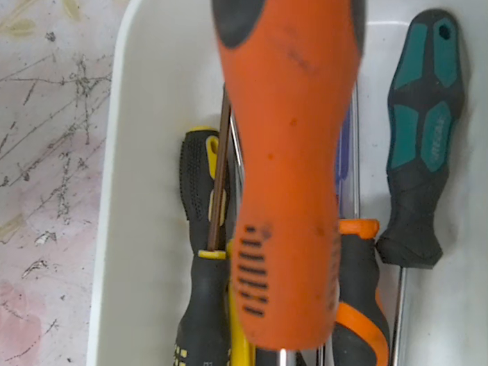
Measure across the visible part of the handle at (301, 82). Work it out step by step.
Physical span ≈ 2.0 cm
Edges: (226, 82), (354, 82)
Span in the image = 354 - 226 = 128 px
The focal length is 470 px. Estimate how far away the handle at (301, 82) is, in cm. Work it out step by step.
Distance from the camera = focal length × physical span / span in the image = 470 × 2.0 / 128 = 7.3 cm
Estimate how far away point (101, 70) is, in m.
0.305
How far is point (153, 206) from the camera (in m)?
0.236
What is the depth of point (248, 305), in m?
0.079
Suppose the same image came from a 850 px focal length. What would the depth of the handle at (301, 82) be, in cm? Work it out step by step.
Distance from the camera = focal length × physical span / span in the image = 850 × 2.0 / 128 = 13.3 cm
